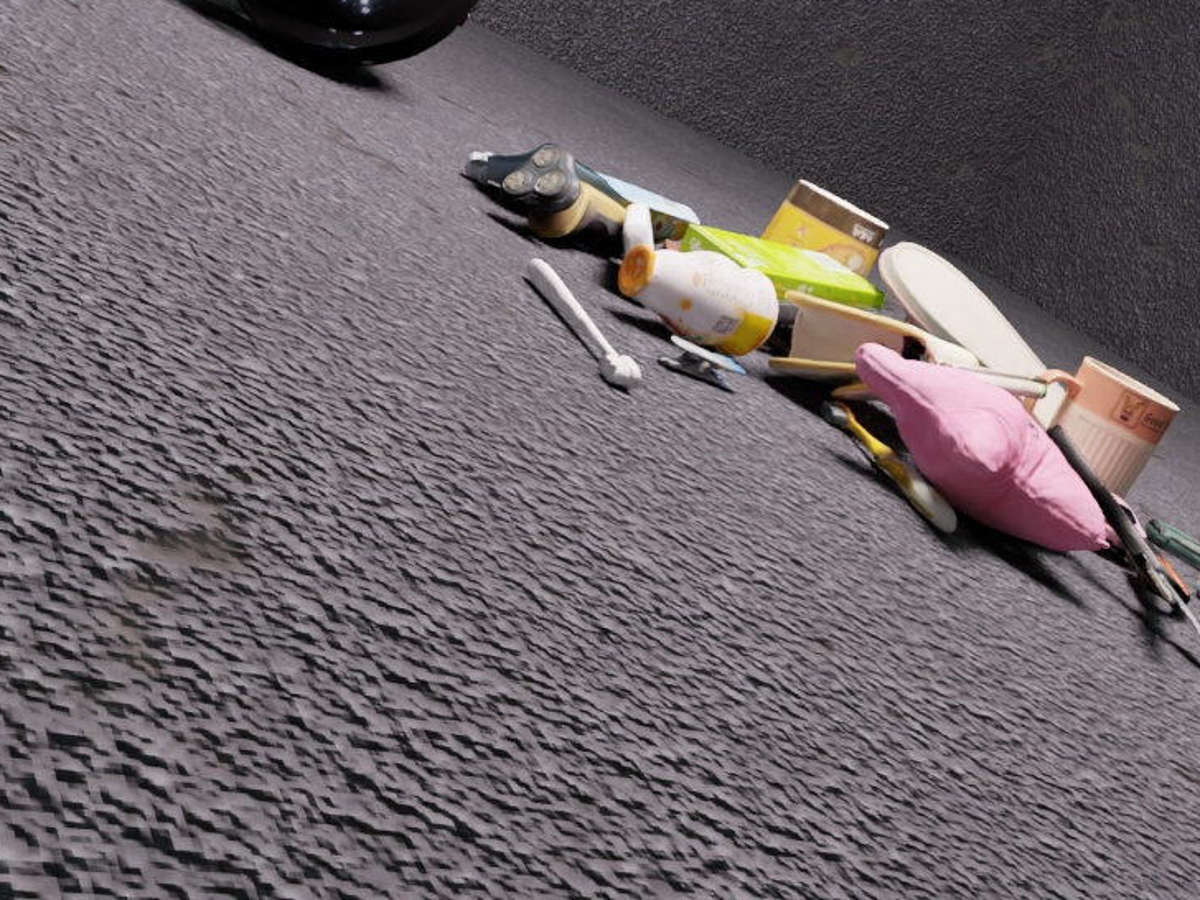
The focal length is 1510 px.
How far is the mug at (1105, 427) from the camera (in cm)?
119.4
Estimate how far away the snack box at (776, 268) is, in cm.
120.4
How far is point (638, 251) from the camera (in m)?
1.09
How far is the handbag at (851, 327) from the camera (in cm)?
106.0
